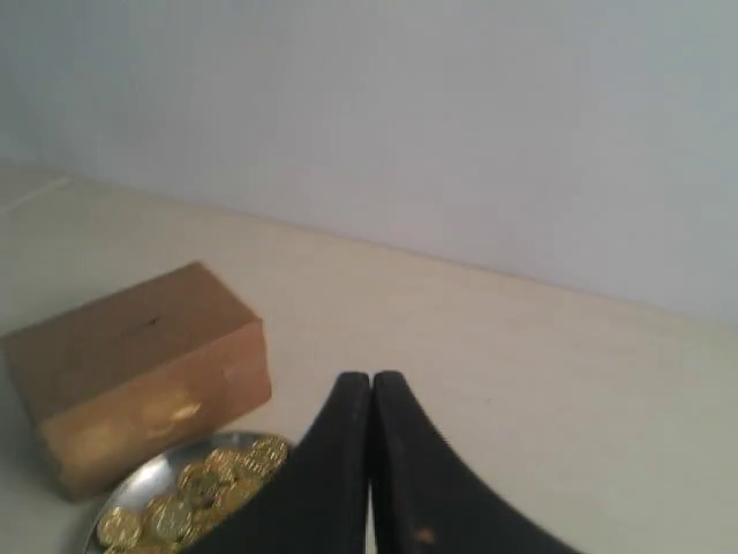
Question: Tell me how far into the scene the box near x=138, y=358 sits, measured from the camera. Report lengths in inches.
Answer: 18.4 in

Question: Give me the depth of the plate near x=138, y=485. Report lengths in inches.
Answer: 18.8 in

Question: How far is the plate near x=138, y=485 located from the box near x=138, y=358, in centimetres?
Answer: 10.8 cm

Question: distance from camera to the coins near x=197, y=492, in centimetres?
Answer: 47.4 cm

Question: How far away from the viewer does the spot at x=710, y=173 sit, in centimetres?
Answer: 53.4 cm

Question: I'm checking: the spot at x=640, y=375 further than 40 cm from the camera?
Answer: yep

